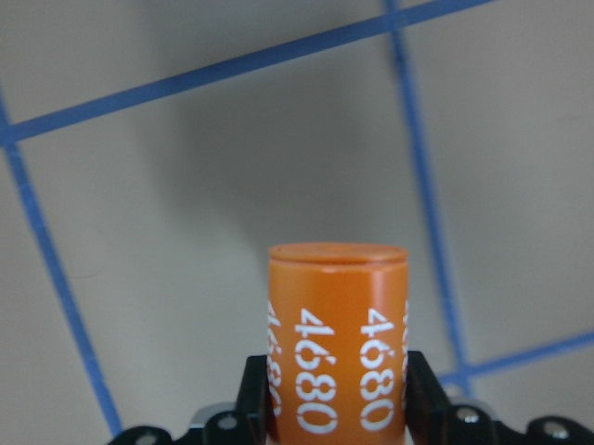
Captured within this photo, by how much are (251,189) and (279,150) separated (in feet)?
0.099

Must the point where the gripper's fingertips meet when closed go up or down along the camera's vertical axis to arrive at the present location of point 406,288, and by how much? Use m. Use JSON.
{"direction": "up", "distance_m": 0.037}

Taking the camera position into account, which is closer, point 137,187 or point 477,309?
point 137,187

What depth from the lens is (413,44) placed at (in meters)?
0.263

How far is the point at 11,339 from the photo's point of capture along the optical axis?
281mm

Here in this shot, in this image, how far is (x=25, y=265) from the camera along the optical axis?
27.3 centimetres

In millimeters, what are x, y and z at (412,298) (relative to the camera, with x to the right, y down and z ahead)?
(76, 51, 291)

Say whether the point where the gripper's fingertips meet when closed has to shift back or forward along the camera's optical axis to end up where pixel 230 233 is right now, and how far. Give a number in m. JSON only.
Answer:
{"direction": "forward", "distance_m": 0.117}

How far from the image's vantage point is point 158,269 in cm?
27.8

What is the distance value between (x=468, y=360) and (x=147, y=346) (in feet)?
0.725

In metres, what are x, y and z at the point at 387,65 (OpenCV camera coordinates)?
(0.054, -0.098, 0.265)

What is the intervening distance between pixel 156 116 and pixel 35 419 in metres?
0.222

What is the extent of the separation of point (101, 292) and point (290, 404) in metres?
0.196

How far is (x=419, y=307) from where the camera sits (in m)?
0.293

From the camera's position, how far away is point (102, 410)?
29.4 cm

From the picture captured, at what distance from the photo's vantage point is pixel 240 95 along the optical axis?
264mm

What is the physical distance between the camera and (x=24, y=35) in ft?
0.818

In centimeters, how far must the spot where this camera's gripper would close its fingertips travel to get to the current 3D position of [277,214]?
13.6

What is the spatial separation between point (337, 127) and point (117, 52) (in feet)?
0.455

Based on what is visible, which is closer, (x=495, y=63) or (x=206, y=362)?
(x=495, y=63)

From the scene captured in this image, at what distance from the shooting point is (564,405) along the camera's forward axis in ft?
1.023

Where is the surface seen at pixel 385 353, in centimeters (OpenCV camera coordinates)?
(2.6, 3.9, 12.8)

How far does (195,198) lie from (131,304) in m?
0.082

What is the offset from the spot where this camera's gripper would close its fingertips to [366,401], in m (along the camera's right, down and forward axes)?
(0.007, -0.005, -0.034)

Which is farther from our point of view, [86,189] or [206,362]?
[206,362]
